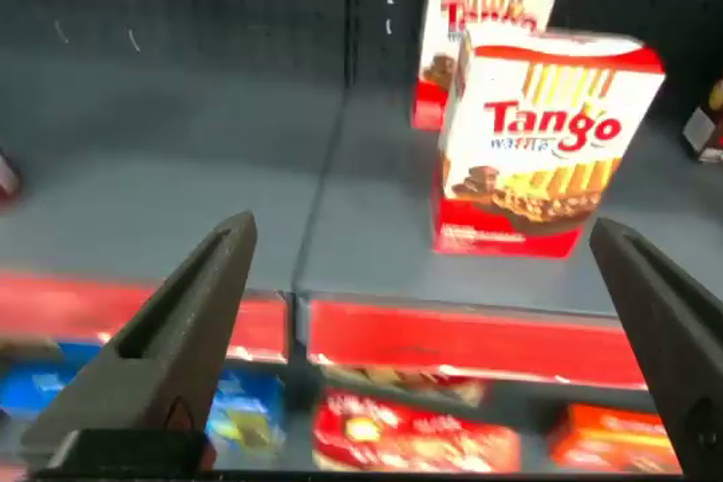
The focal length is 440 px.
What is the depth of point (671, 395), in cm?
8.8
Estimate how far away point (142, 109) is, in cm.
39.8
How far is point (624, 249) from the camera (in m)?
0.106
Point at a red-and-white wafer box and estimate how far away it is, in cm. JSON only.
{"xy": [553, 91], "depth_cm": 21.8}
